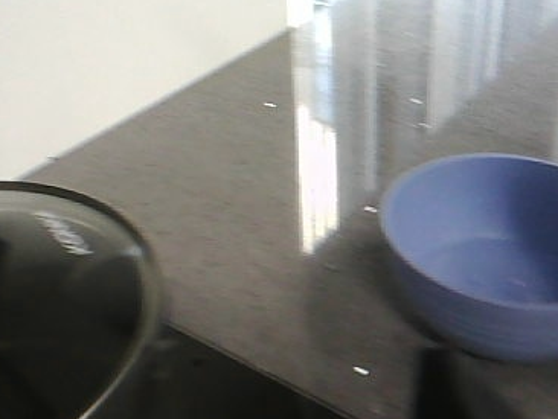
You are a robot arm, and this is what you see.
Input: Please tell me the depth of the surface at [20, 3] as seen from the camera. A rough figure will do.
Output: ~56 centimeters
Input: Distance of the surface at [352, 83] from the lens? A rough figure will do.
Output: ~73 centimeters
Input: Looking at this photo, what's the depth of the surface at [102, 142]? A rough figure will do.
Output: ~65 centimeters
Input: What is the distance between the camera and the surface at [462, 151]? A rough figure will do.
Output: ~62 centimeters
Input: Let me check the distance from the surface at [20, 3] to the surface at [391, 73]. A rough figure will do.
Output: ~36 centimeters
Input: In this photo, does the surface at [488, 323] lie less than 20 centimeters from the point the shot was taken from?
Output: no
